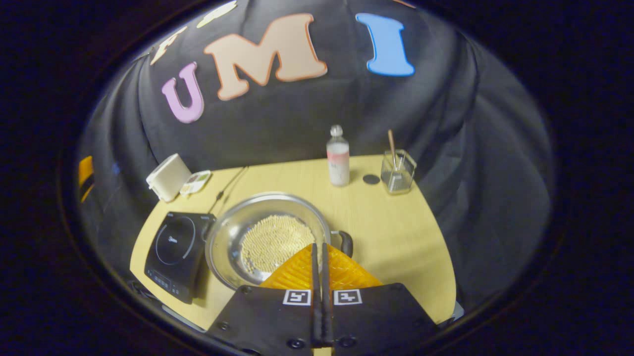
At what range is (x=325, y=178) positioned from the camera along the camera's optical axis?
0.523m

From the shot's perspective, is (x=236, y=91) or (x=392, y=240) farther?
(x=236, y=91)

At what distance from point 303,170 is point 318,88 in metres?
0.332

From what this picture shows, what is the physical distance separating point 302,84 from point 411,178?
455 mm

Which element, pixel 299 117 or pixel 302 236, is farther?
pixel 299 117

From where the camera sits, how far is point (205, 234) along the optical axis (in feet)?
1.041

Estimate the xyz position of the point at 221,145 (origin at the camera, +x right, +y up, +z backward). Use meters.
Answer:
(-0.401, 0.173, -0.555)

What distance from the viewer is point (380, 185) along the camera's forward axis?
0.462 metres

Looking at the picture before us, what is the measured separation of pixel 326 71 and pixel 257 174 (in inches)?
19.17

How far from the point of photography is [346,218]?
0.381m

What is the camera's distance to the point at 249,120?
1.599 feet

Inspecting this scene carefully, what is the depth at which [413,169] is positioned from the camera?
0.369 metres

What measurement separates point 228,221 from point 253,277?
163 mm

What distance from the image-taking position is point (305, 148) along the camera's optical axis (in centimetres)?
57.6

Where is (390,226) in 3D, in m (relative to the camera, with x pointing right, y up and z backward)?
(0.176, -0.123, -0.342)

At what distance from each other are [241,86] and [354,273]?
591 millimetres

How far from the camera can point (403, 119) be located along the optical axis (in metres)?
0.463

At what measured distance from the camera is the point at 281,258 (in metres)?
0.308

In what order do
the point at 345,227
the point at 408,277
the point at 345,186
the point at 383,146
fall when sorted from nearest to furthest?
the point at 408,277, the point at 345,227, the point at 345,186, the point at 383,146

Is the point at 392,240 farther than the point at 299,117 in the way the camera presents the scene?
No

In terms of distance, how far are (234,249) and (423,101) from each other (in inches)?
30.25

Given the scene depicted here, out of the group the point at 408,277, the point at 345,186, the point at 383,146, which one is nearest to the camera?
the point at 408,277

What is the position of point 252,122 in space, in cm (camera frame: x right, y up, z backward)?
(-23.0, 23.8, -49.4)
